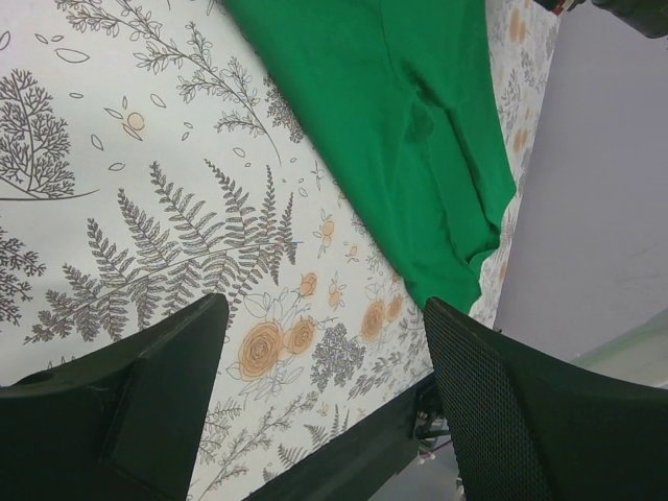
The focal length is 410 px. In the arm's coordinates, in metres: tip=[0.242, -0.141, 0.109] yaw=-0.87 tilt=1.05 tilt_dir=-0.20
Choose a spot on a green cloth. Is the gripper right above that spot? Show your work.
Green cloth: at (383, 80)
Going straight down, the gripper lands at: (170, 256)
Error right in the image ≈ 0.174 m
Error up in the image ≈ 0.093 m
Image right, in the arm's axes = (cos(yaw), sin(yaw)) = (cos(-0.87), sin(-0.87)) = (0.645, -0.764)
Image up, in the arm's axes = (-sin(yaw), cos(yaw)) = (0.764, 0.645)
Move = error right × image right + error up × image up = 0.174 × (0.645, -0.764) + 0.093 × (0.764, 0.645) = (0.183, -0.073) m
Target = tip + move = (0.242, -0.141) + (0.183, -0.073) = (0.425, -0.214) m
Distance to move = √(0.183² + (-0.073)²) = 0.197 m
Lined up (within 0.02 m)? 0.197 ≥ 0.02, so no
